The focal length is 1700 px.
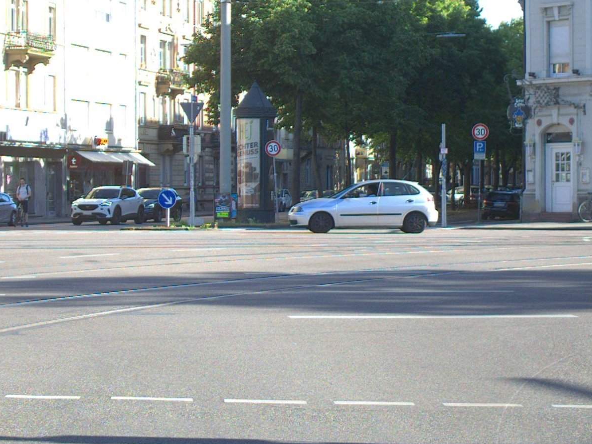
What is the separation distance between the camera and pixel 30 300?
18739 millimetres

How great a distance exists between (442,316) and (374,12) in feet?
170

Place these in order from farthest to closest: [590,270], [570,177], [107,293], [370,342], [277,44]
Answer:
[277,44] → [570,177] → [590,270] → [107,293] → [370,342]

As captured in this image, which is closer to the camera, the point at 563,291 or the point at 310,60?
the point at 563,291

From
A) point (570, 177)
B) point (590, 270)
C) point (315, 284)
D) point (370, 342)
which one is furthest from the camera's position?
point (570, 177)

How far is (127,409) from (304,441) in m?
1.53

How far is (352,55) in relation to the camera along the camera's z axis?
68.4 meters

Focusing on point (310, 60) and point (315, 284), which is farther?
point (310, 60)

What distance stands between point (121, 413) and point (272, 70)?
6240 centimetres

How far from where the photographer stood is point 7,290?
66.4 feet

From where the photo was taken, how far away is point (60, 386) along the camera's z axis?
37.7ft

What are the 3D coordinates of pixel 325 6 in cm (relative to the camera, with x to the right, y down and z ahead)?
(117, -862, 6844)

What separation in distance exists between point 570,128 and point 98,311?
4384 centimetres

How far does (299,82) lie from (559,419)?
60.5 metres

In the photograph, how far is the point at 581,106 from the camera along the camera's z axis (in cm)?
5865

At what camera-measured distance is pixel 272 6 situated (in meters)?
68.6

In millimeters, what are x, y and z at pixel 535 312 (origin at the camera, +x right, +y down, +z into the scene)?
(2501, 943, 17932)

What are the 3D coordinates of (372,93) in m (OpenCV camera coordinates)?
(3.35, -5.59, 74.49)

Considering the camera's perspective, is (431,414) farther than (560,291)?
No

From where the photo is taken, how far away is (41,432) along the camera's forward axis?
9.58m

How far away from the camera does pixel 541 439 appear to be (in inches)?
383

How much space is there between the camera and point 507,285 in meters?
21.7

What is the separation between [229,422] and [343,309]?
8.01 metres
